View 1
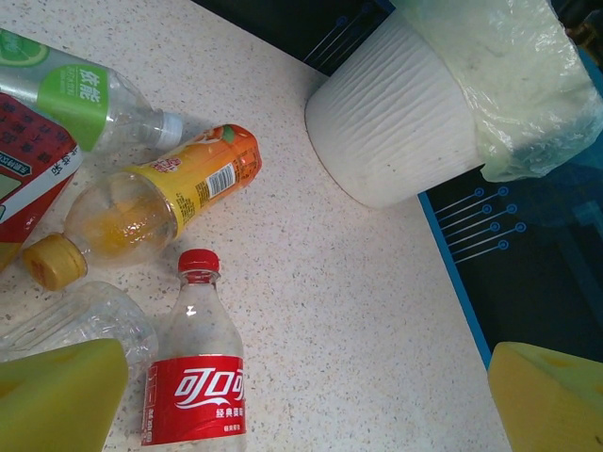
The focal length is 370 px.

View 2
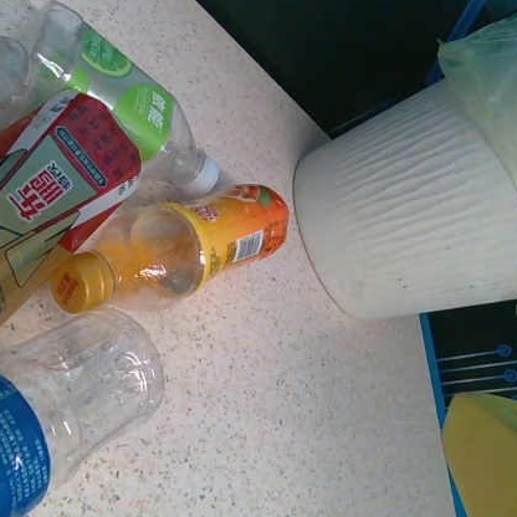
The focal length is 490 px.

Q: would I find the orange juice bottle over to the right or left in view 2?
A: left
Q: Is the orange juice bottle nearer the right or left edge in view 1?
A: left
